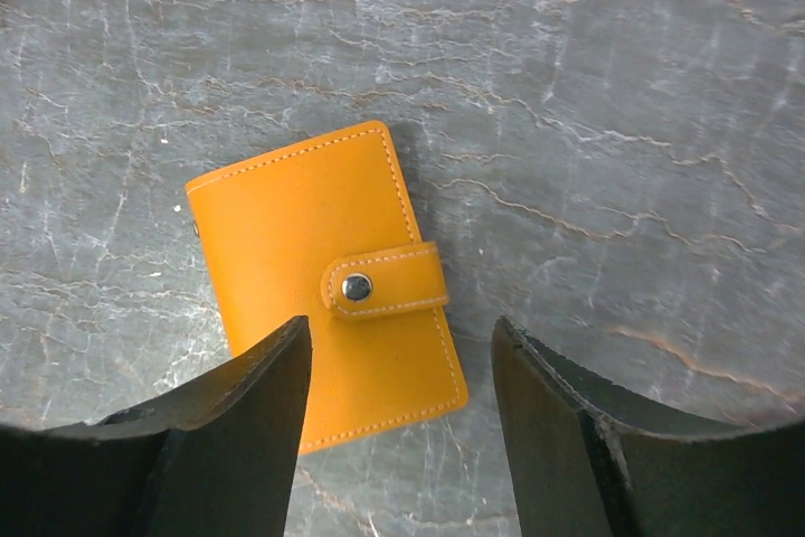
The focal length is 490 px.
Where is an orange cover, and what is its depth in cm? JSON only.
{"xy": [304, 215], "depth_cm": 16.7}
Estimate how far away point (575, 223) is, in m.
0.173
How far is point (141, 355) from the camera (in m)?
0.192
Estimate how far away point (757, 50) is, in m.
0.163
